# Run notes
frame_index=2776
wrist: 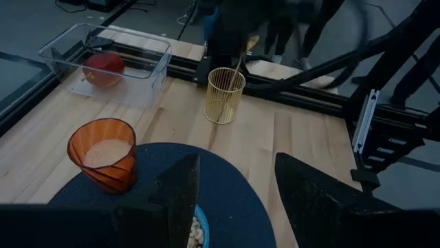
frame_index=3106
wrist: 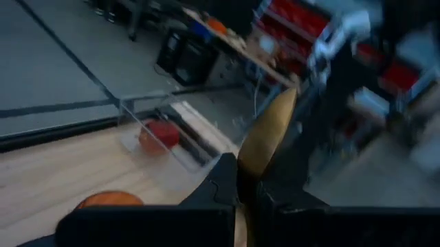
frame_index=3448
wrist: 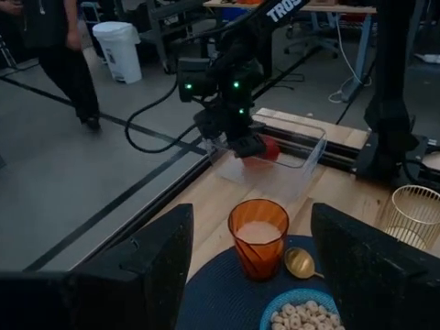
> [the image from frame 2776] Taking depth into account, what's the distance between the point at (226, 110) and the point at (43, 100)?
approximately 41.2cm
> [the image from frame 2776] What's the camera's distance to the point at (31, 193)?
approximately 36.6cm
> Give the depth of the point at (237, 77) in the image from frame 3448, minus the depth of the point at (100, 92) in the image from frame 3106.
-151.5cm
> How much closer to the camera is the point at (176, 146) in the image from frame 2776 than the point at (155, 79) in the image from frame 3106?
225.2cm
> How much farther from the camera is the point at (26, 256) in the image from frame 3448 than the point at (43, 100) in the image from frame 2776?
119.6cm
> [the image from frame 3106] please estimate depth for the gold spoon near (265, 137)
approximately 9.1cm
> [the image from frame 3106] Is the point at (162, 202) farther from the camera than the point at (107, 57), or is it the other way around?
the point at (107, 57)
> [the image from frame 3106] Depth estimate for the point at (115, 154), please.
approximately 47.8cm
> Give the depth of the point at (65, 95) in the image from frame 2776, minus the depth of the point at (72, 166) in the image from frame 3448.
-185.1cm
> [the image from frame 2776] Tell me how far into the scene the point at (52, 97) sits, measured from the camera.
approximately 50.4cm
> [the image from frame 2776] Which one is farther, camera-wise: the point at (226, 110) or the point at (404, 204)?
the point at (404, 204)
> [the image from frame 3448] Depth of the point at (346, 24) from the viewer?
approximately 341.3cm
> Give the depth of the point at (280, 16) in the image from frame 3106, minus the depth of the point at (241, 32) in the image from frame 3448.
346.0cm
